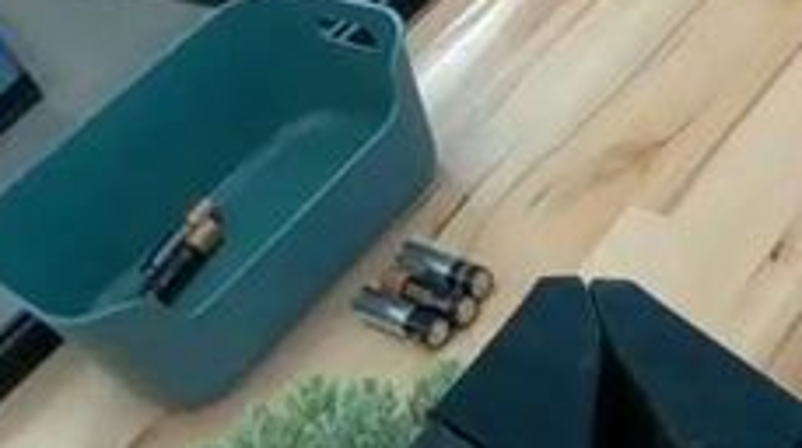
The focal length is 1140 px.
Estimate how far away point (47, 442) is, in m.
0.512
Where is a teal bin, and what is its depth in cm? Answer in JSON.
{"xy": [267, 120], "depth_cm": 61.7}
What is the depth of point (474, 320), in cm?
47.1
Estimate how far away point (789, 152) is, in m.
0.475
